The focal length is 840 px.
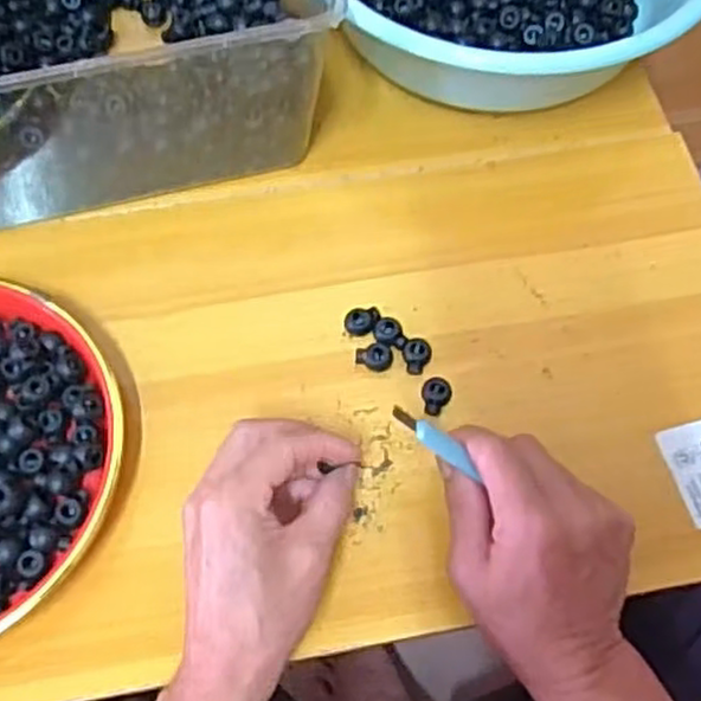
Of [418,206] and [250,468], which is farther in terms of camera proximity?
[418,206]

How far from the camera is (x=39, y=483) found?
1.505 ft

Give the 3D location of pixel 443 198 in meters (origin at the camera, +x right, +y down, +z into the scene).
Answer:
(0.063, -0.103, 0.567)

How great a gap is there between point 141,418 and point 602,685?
284 mm

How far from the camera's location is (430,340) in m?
0.519

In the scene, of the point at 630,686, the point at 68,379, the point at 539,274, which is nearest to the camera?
the point at 630,686

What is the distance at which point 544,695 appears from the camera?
0.414m

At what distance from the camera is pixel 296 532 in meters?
0.410

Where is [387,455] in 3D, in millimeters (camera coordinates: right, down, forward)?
(21, 60, 489)

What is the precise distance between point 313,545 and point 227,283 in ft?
0.708

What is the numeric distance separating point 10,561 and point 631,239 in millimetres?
418

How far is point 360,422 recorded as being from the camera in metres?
0.496

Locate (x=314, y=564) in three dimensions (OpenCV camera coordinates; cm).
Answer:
(-1.8, 10.3, 40.8)

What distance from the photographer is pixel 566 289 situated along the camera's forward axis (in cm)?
53.4

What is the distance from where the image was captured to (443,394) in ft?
1.628

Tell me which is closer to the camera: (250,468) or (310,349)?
(250,468)

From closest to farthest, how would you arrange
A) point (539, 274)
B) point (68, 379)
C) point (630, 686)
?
1. point (630, 686)
2. point (68, 379)
3. point (539, 274)

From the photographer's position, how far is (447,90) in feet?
1.865

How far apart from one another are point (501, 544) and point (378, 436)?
4.31 inches

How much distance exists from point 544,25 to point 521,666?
1.376 ft

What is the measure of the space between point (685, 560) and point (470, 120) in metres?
0.316

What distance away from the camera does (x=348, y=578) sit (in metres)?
0.460

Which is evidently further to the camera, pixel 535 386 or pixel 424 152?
pixel 424 152
